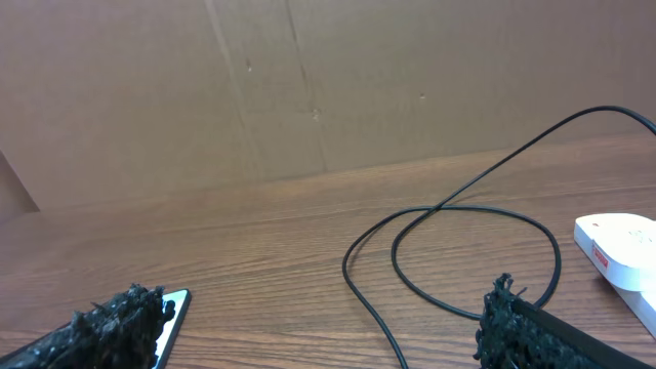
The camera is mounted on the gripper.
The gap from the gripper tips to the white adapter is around twenty-nine centimetres.
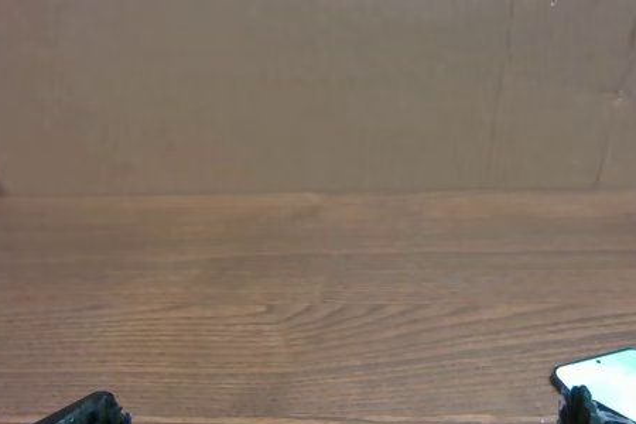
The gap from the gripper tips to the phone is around twenty-nine centimetres.
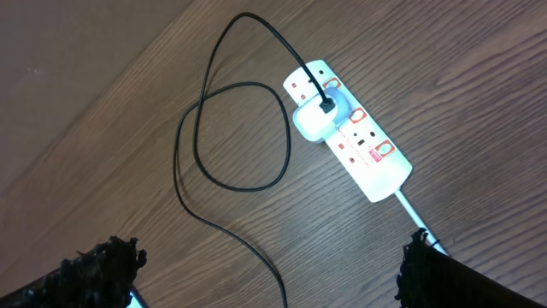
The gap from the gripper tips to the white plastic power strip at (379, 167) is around twenty-eight centimetres.
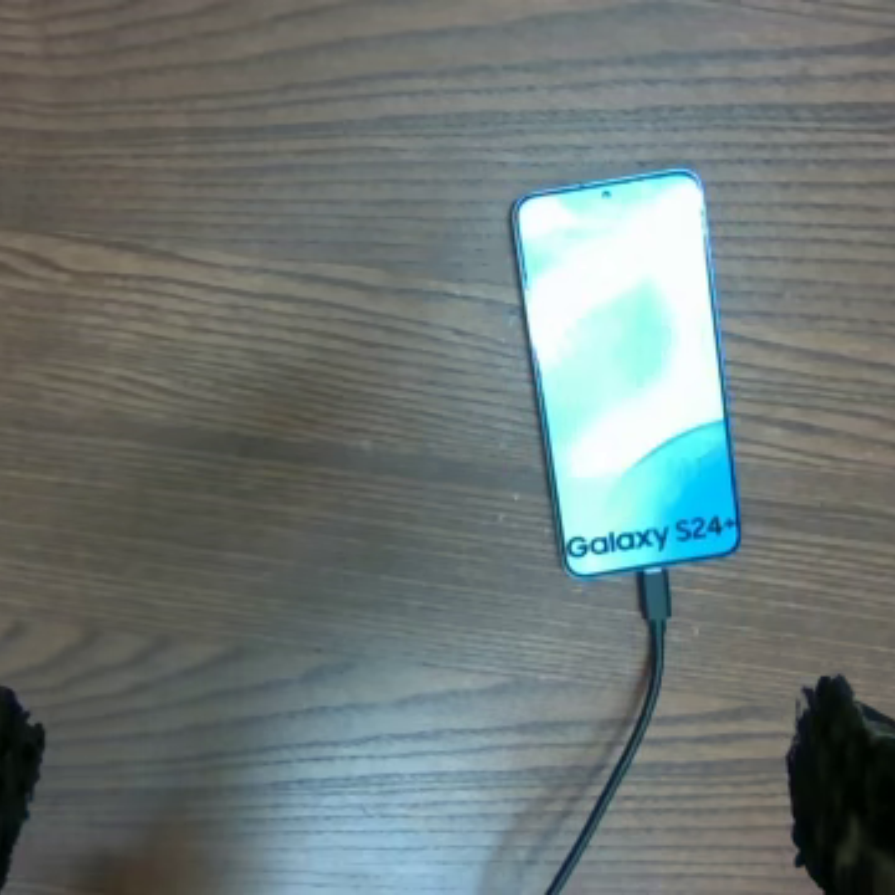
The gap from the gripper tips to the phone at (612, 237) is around twenty-six centimetres.
